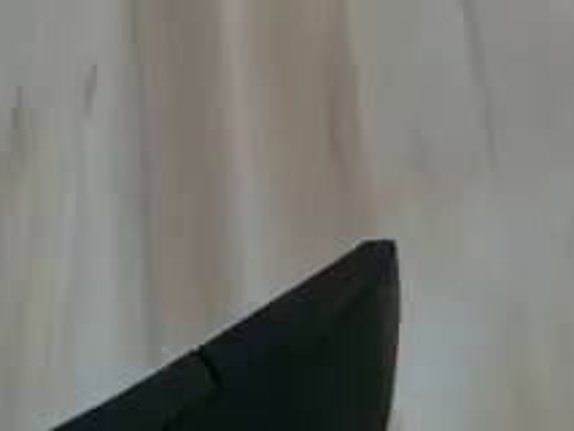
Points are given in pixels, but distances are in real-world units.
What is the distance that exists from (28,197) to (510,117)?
16.9 centimetres

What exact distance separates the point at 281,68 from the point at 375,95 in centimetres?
3.6

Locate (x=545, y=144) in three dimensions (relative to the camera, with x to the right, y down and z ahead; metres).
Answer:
(0.088, -0.024, 0.291)

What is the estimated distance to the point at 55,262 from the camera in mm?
324

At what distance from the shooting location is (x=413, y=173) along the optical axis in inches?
11.81

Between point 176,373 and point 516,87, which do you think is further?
point 516,87

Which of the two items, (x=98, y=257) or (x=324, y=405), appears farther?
(x=98, y=257)

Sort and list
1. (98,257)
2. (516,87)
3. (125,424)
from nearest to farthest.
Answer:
(125,424), (516,87), (98,257)

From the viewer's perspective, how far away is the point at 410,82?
0.309 meters

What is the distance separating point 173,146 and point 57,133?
0.139 ft

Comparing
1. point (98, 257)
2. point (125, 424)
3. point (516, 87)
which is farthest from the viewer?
point (98, 257)

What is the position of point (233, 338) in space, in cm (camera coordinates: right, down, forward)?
(-0.4, 1.1, 8.3)

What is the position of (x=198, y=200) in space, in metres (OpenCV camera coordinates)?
(-0.028, -0.006, 0.317)

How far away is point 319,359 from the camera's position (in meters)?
0.078

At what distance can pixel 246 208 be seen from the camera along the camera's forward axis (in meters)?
0.312

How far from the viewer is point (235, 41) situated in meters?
0.330

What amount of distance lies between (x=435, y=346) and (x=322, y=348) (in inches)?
8.33

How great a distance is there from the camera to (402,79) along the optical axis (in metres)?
0.310

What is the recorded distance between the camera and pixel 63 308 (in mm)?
319

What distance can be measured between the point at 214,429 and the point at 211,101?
266 mm

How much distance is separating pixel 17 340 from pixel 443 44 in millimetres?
172

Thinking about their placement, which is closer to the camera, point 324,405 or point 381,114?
point 324,405

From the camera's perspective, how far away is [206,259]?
311mm
